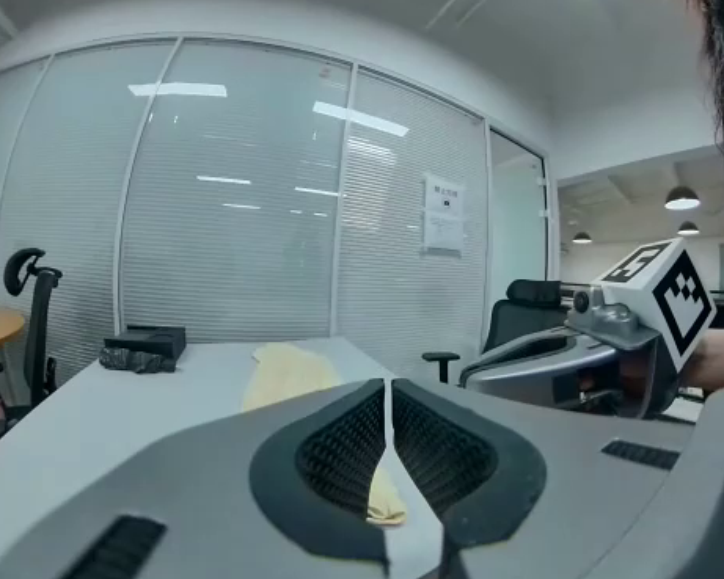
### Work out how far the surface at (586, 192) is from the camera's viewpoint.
323.8 cm

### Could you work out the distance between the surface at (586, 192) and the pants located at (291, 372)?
564.1 cm

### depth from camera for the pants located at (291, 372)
71.1 cm

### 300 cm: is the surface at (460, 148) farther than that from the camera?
no

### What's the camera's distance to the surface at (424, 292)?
138.5 cm

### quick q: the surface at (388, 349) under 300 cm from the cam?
yes

